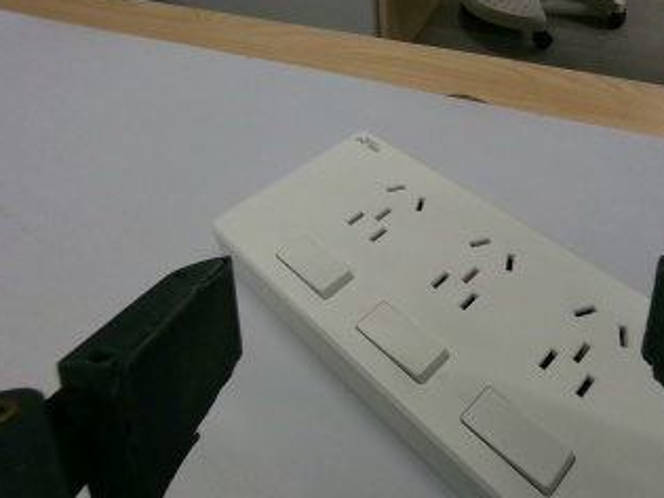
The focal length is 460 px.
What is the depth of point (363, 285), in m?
0.160
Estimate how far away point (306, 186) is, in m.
0.194
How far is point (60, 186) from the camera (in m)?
0.235
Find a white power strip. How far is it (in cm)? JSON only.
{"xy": [477, 330], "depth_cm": 14.7}
